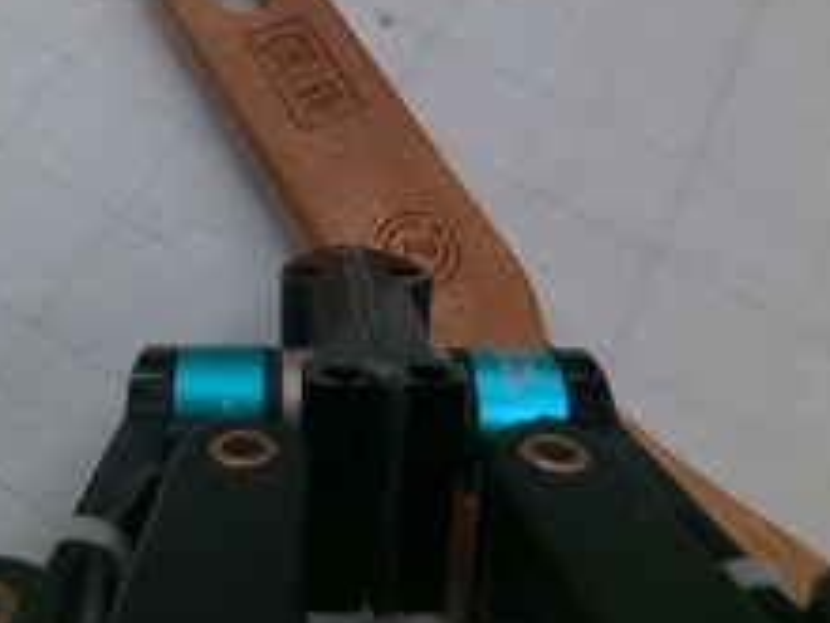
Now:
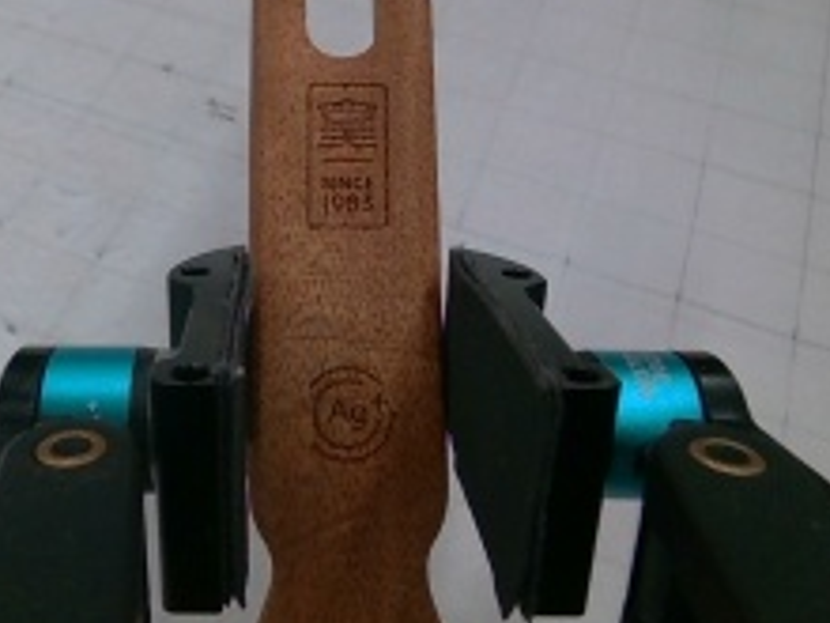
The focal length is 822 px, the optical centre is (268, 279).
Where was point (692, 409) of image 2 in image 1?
on the gripper
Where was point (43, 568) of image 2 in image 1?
on the gripper
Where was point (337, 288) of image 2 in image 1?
moved
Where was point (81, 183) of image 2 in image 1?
out of view
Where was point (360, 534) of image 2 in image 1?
moved
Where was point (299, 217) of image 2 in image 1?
moved
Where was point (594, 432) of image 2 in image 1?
on the gripper
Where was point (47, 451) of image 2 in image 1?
on the gripper
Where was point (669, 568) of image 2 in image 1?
on the gripper
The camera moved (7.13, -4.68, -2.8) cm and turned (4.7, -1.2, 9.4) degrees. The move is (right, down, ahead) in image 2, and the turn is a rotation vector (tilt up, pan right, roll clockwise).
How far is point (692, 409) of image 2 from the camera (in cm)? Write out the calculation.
Same point in image 1: it moves with the camera, so can't triangulate
Depth by eye: about 7.7 cm
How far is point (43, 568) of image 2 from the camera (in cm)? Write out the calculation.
Same point in image 1: it moves with the camera, so can't triangulate
Depth by eye: about 5.6 cm
